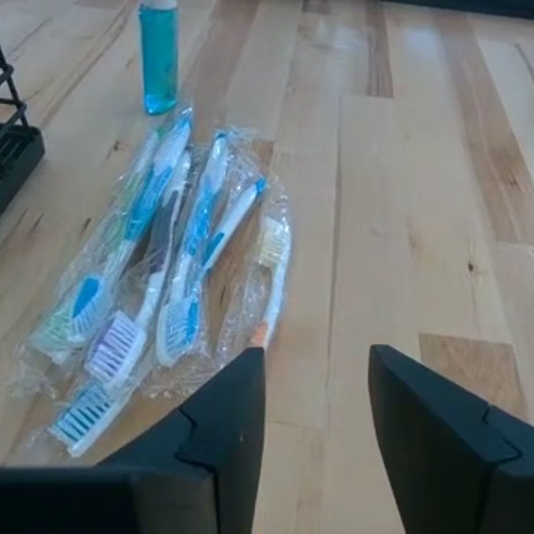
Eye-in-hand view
[request] Shift the hand to face the small blue bottle near [157, 49]: how much over and up or down? Measure in cm. Round it.
[reply] left by 9 / up by 8
[request] The small blue bottle near [157, 49] — how far ahead of the fingertips along the approach axis? Measure in cm. Round it.
[reply] 24
